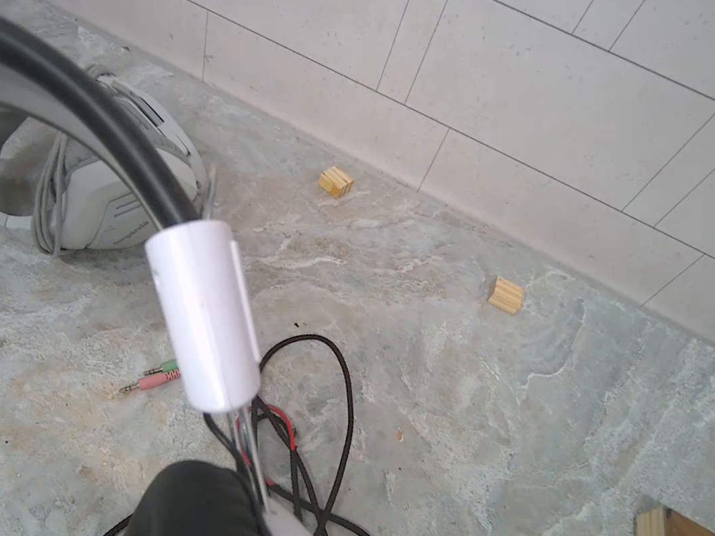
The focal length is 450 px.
(1) How far would I have to move to get from the spot at pixel (562, 322) to the white headphones at (101, 199) in a straight line in centimetres?
Solution: 47.7 cm
(2) How far does the white headphones at (101, 199) lie from the point of view of this shot in centimetres?
Solution: 32.8 cm
(3) depth of the spot at pixel (432, 260)
Give it in centimetres.
Solution: 52.8 cm
